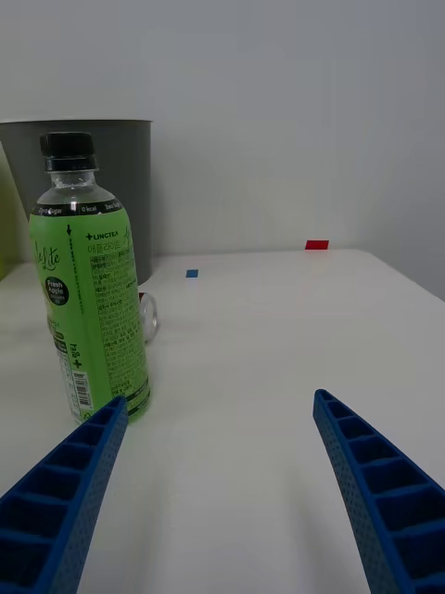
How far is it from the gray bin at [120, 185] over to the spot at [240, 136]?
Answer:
Estimated: 24 cm.
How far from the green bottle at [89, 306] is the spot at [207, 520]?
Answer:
They're about 15 cm apart.
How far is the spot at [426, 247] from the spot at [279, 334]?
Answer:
roughly 49 cm
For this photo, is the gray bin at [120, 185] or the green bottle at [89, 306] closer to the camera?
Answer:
The green bottle, it seems.
